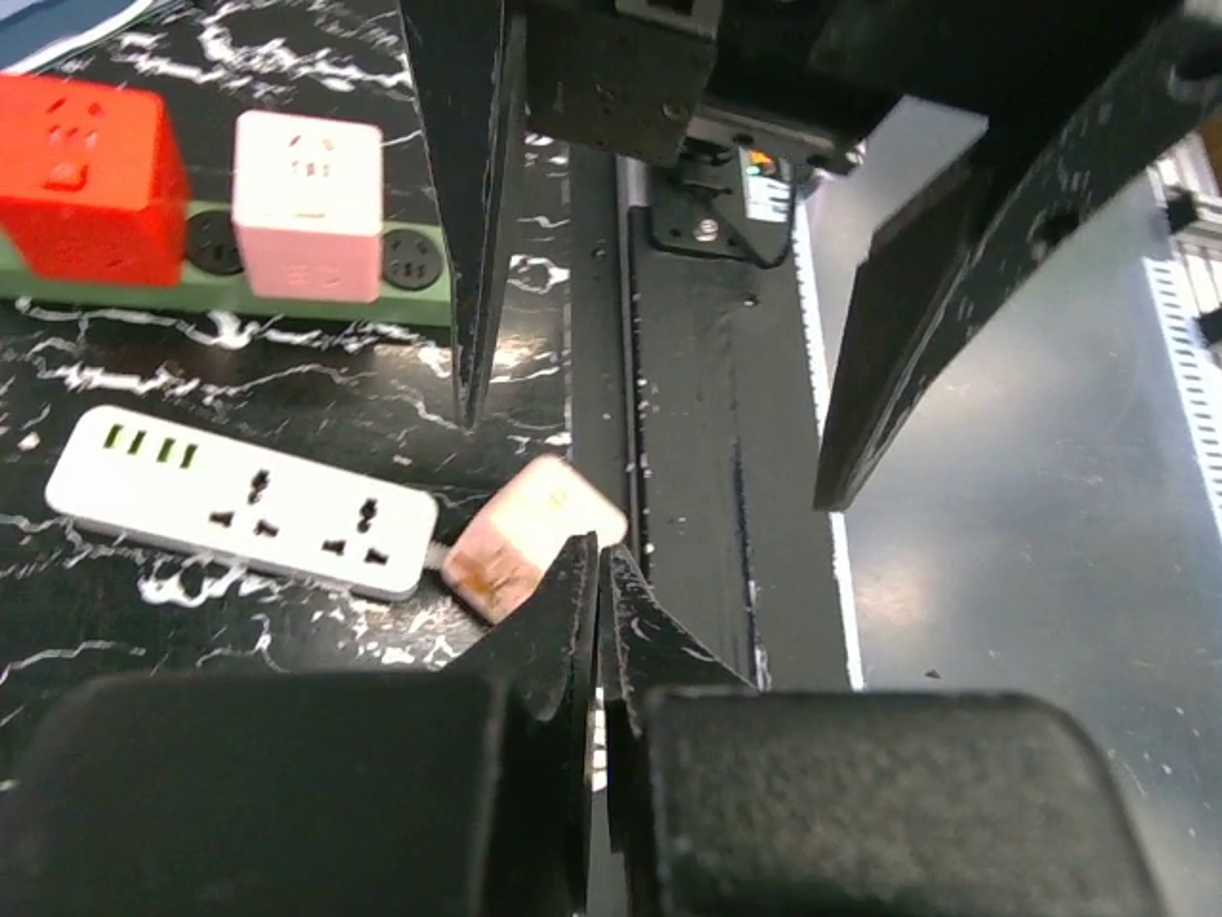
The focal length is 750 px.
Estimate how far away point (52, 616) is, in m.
0.32
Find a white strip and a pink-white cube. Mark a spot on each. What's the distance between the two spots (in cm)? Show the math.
White strip: pixel (241, 522), depth ≈ 32.8 cm
Pink-white cube: pixel (306, 184), depth ≈ 32.0 cm
Offset in the image plane ≈ 15.0 cm
Depth offset = 32.8 − 32.0 = 0.8 cm
Straight-line distance = √(offset in the image plane² + depth offset²) = √(15.0² + 0.8²) = 15.0 cm
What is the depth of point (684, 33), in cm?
14.4
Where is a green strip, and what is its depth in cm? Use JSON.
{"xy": [325, 306], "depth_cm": 38.6}
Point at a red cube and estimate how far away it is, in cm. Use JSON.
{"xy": [86, 163], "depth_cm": 29.3}
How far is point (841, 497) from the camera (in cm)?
18.0
